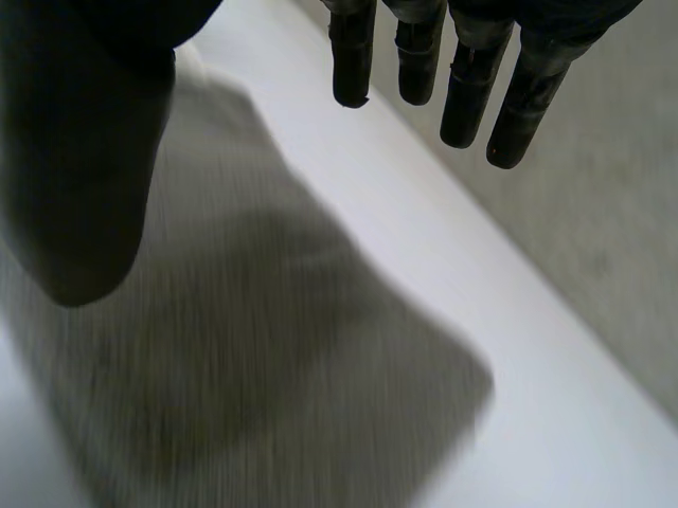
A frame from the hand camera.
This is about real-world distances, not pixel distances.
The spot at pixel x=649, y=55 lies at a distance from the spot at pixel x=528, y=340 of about 0.384 m.
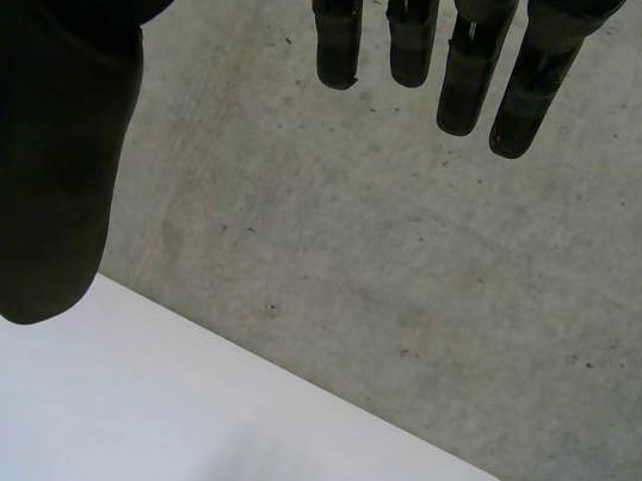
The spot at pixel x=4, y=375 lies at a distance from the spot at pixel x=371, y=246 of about 0.451 m.
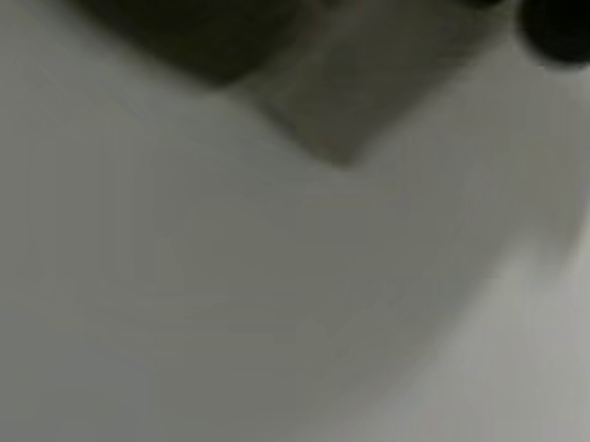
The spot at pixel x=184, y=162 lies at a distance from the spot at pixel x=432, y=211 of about 0.039 m.
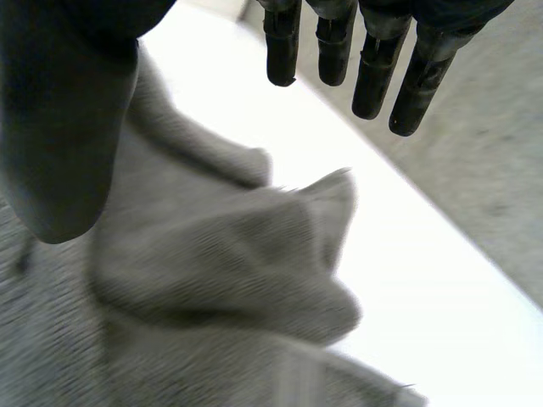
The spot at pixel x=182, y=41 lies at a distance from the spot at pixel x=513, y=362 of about 0.736 m.
